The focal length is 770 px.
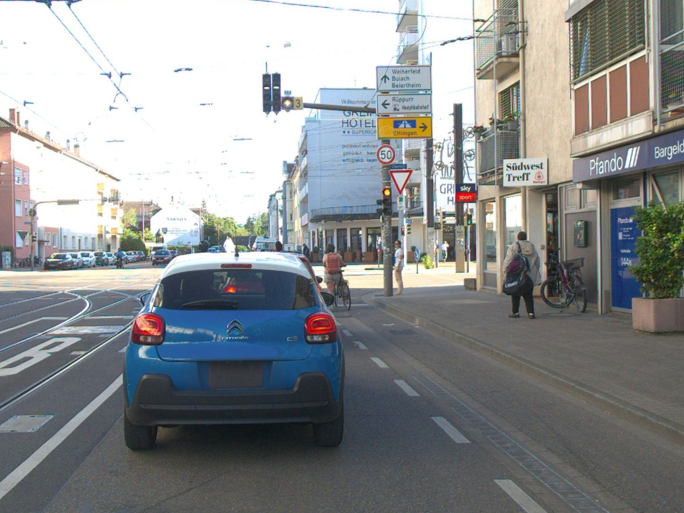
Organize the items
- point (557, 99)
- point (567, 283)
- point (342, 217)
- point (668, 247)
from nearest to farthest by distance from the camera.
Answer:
point (668, 247) → point (567, 283) → point (557, 99) → point (342, 217)

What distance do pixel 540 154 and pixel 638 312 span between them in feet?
22.8

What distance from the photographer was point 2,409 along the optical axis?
743 cm

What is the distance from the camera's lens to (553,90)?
57.2 ft

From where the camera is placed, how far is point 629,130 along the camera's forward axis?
41.6 feet

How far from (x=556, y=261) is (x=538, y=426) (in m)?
9.90

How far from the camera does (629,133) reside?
12.7m

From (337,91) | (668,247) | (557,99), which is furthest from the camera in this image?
(337,91)

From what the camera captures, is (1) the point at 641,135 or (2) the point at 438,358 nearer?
(2) the point at 438,358

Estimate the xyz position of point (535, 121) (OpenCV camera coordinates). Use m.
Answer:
(4.66, -3.10, 18.56)

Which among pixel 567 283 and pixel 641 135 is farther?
pixel 567 283

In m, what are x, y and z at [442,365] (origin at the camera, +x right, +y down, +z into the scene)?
(1.32, 1.38, 10.22)

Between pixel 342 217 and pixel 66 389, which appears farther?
pixel 342 217

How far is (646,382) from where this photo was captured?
800 centimetres

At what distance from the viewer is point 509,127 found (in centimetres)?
1925

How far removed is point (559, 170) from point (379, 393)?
10381mm

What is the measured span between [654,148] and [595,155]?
210 cm

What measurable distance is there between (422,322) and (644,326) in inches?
192

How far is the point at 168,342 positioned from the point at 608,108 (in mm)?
10273

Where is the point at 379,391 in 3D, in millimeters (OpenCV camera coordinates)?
(407, 1416, 8493)

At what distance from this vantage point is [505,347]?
35.7 ft

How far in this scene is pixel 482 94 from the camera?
74.8ft

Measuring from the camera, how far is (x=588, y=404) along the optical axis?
761 centimetres
